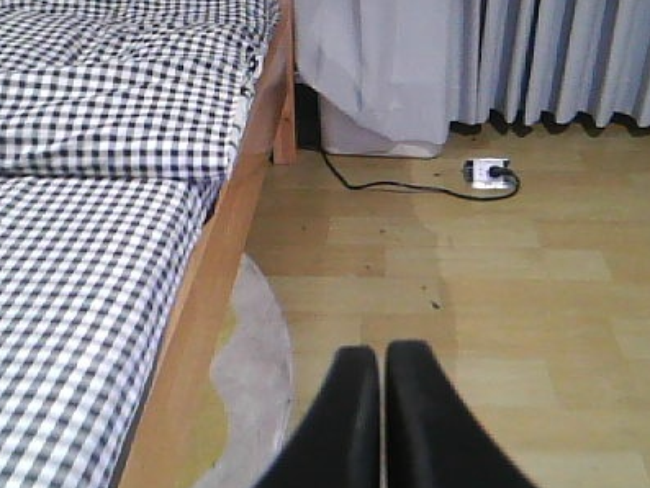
By my estimate, the spot at 40,38 is 4.2 ft from the camera.
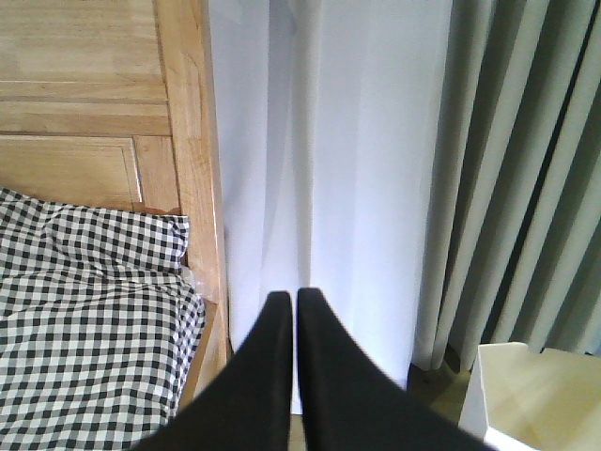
By my estimate, the spot at 376,272 is 3.1 ft from the camera.
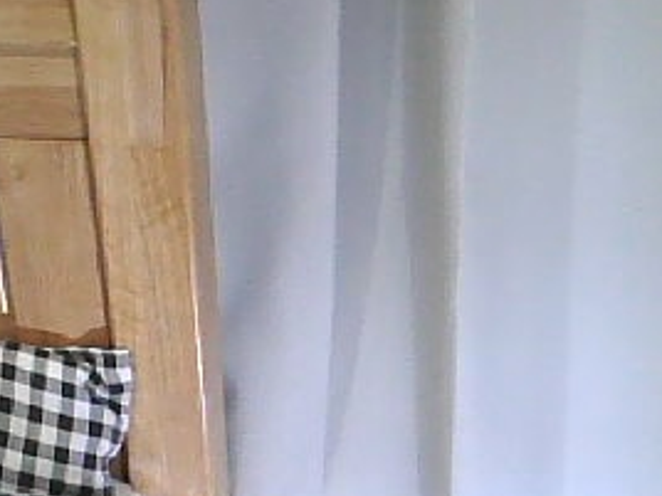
By my estimate, the spot at 507,252 is 2.8 ft from the camera.
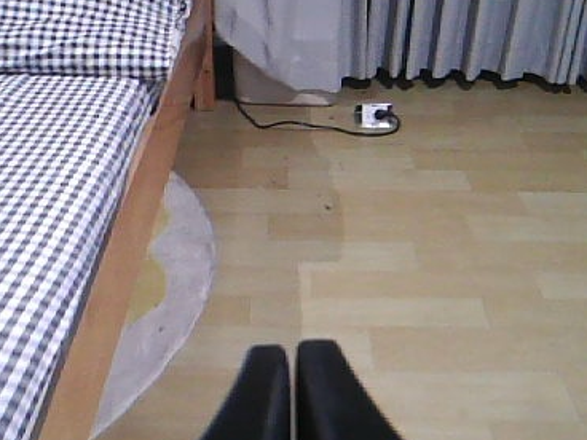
By my estimate, the spot at 130,223 is 4.1 ft from the camera.
